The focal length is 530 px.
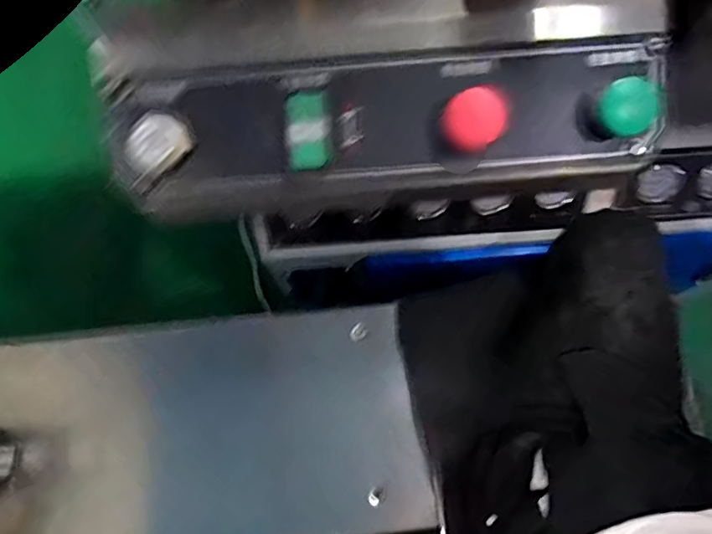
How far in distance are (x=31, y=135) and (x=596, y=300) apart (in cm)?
115.6

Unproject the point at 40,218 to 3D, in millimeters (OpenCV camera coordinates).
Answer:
(-730, -113, 1216)

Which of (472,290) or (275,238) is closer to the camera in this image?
(472,290)

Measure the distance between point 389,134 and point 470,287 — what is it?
0.676 ft

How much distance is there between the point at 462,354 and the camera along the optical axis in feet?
1.67

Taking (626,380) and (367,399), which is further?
(367,399)

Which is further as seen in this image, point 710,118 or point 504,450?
point 710,118

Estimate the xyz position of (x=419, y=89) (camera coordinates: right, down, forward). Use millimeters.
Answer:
(49, -139, 410)

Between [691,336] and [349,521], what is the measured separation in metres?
0.83

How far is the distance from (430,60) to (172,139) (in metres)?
0.20

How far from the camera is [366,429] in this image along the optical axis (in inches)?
22.24

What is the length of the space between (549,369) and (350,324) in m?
0.22

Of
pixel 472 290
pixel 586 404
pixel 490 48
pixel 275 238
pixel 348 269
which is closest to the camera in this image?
pixel 490 48

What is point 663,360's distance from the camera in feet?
1.62

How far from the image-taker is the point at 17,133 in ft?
3.66

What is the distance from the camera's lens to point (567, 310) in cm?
51.8

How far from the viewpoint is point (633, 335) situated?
1.642 ft

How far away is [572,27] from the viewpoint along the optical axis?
1.404 ft

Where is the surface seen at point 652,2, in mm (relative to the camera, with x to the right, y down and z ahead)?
(215, -192, 380)

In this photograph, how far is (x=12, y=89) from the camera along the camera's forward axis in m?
1.07

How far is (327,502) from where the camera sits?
0.55 meters

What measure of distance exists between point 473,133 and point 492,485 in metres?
0.34

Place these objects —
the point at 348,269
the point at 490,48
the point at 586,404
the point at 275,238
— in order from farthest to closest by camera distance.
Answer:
the point at 348,269 → the point at 275,238 → the point at 586,404 → the point at 490,48
